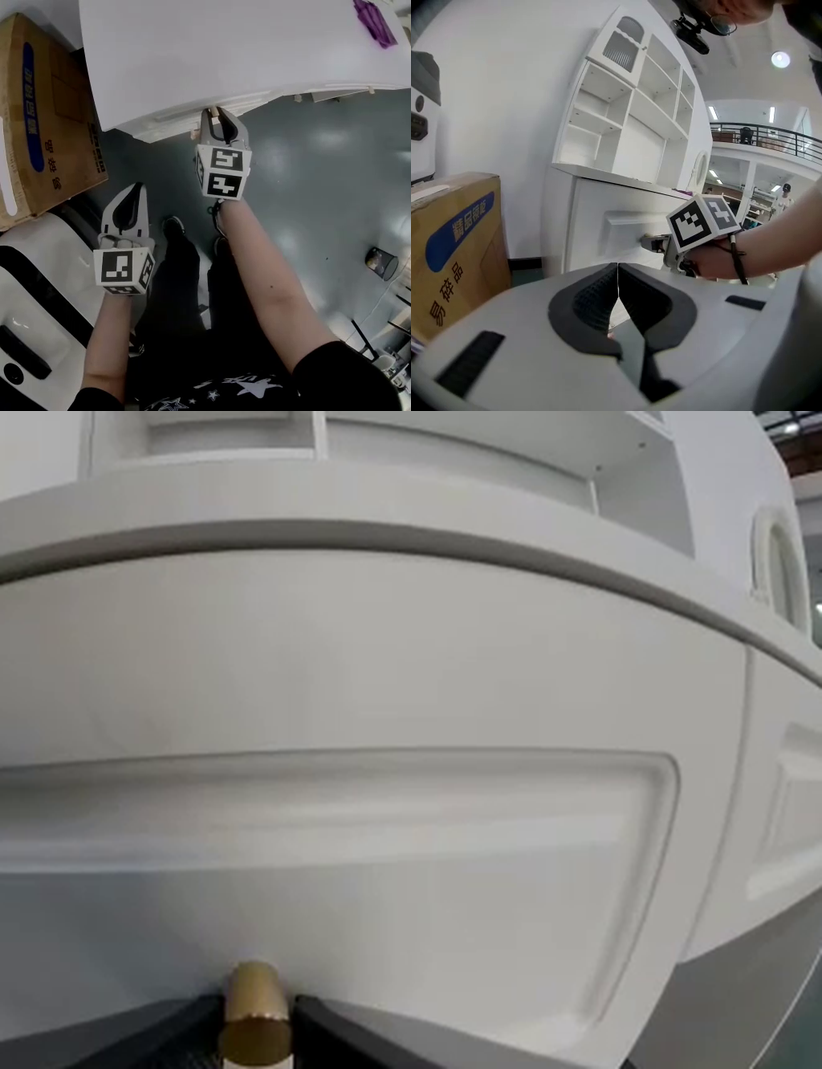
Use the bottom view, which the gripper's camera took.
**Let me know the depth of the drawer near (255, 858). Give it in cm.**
8.1

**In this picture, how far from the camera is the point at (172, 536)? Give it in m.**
0.066

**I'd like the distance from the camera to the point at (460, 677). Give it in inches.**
3.7

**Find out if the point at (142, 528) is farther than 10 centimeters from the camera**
nope

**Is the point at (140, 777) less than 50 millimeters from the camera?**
nope

